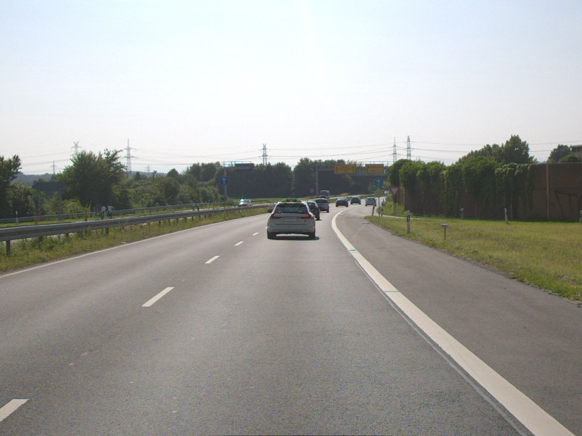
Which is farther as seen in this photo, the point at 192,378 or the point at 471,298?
the point at 471,298

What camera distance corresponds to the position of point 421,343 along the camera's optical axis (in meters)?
13.7

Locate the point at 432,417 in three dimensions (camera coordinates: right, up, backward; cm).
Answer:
(101, -142, -893)

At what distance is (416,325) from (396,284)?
759cm

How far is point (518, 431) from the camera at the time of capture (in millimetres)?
8379

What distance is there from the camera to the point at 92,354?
494 inches

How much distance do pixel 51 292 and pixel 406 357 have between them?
10074mm

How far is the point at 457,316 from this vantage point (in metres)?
16.9

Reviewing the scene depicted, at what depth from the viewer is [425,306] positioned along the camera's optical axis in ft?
60.3

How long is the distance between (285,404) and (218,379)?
1407 mm

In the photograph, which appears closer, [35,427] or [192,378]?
[35,427]

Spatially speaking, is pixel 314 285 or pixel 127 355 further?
pixel 314 285

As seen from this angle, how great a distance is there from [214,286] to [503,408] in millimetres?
13591

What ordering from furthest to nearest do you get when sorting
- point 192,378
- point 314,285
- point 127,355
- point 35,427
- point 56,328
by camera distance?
point 314,285
point 56,328
point 127,355
point 192,378
point 35,427

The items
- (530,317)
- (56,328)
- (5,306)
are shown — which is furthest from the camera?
(5,306)

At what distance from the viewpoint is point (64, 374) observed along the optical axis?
1120 centimetres

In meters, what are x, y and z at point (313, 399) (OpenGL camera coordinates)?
(0.18, -1.41, -9.75)

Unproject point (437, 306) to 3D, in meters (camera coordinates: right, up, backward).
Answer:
(2.15, -1.30, -18.29)

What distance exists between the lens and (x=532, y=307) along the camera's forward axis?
59.8 feet

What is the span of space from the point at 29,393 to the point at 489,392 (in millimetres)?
3700

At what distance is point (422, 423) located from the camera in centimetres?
875

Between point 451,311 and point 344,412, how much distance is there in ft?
28.6

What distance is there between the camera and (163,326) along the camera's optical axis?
15337 mm
